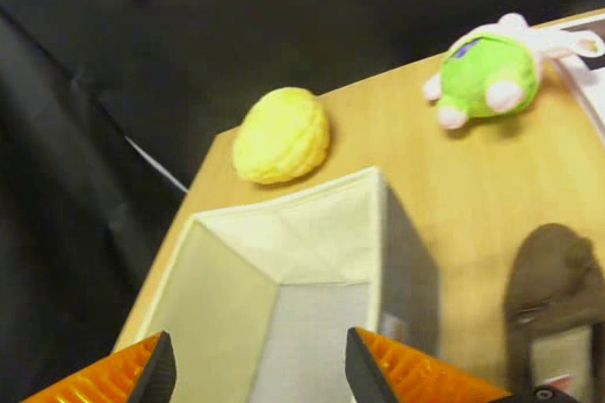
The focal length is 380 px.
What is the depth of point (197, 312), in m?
0.329
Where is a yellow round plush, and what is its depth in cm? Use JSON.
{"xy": [282, 138], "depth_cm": 52.6}
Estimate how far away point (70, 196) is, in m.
0.933
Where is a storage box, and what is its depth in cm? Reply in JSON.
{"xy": [297, 266], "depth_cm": 36.9}
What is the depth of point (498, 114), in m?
0.411
